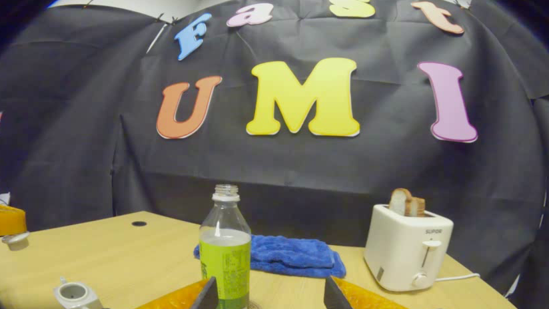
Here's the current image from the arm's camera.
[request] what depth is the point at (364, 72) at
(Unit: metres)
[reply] 0.597
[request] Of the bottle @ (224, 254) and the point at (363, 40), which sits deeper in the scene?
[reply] point at (363, 40)
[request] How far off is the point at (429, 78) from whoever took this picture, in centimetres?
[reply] 50.6
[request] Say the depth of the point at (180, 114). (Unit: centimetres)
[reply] 86.1
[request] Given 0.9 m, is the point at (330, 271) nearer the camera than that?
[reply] yes
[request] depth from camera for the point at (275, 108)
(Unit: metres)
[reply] 0.683
